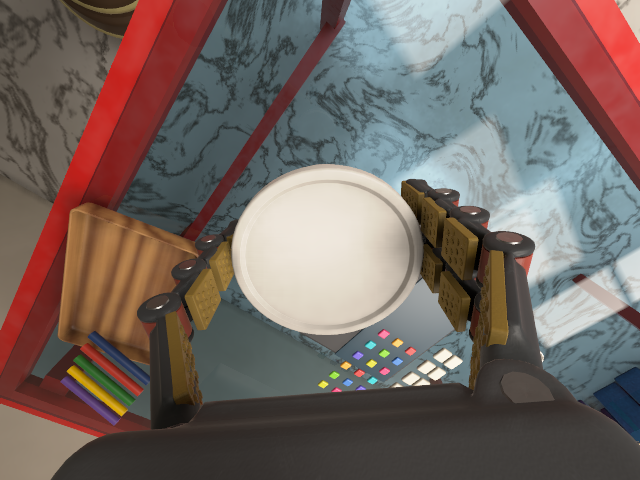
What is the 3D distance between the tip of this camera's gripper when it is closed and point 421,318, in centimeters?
44.3

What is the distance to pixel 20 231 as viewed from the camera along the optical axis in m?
1.239

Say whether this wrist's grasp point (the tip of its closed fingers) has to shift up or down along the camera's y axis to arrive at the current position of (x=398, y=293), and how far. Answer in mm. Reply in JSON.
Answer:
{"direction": "down", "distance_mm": 35}

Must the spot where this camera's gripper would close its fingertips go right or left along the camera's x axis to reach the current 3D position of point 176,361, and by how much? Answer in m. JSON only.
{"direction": "left", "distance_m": 0.044}

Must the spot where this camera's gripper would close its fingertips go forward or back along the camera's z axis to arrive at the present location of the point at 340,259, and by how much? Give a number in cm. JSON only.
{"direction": "back", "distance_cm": 1.9}

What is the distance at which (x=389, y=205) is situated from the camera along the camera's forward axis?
5.37 inches

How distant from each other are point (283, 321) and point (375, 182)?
9.5 centimetres

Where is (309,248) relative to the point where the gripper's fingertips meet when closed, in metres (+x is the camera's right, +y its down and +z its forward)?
(-0.008, 0.009, -0.022)

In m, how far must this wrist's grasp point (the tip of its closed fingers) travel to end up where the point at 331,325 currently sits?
0.056

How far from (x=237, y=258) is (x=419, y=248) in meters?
0.093

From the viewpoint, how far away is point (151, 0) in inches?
13.88

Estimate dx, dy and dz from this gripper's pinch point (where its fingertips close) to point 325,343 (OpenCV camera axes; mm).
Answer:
(8, 210, 399)

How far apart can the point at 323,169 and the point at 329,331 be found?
0.096 metres

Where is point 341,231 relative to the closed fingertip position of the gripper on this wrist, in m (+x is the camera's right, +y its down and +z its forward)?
(0.008, 0.001, -0.026)

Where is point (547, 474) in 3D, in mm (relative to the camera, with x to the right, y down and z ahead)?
(29, 30, 37)

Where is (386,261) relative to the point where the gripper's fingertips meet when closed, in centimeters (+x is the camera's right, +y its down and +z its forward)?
(3.2, 1.6, -1.8)

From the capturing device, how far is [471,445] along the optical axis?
0.040 metres

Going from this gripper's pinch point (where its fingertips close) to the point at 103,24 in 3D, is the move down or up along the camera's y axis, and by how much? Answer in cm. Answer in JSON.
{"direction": "up", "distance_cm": 73.8}

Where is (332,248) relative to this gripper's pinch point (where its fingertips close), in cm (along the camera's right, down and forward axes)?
(0.3, 0.9, -2.2)

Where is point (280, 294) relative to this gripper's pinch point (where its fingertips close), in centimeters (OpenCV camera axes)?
(-2.5, 3.6, -0.9)
